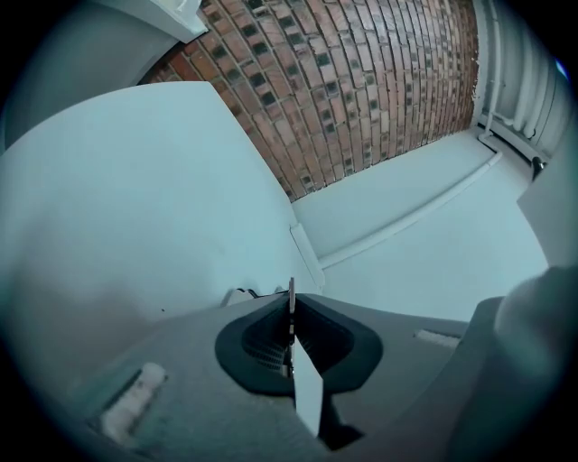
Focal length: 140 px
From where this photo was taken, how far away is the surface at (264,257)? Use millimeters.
201
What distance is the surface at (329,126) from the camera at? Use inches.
19.0
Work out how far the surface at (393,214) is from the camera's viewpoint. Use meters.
0.490
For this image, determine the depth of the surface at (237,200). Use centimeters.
19.8
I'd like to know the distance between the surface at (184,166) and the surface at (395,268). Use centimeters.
60.5
